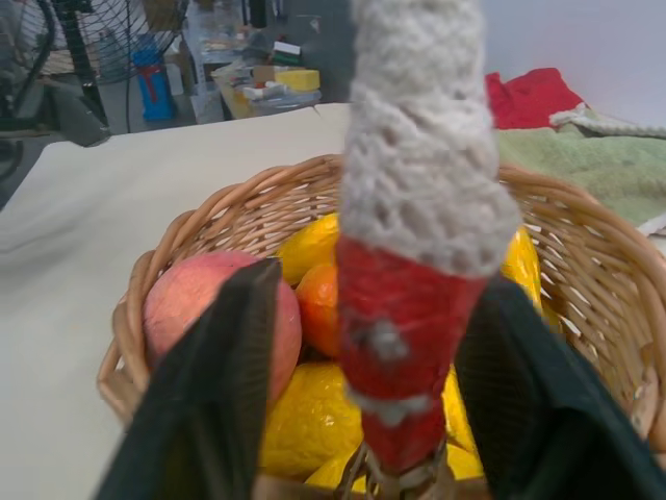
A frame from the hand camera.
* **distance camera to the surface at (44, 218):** 43.5 cm
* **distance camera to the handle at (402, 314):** 5.6 cm
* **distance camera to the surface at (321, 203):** 24.0 cm
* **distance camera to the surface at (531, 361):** 6.3 cm
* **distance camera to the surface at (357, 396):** 6.5 cm
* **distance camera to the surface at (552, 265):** 20.5 cm
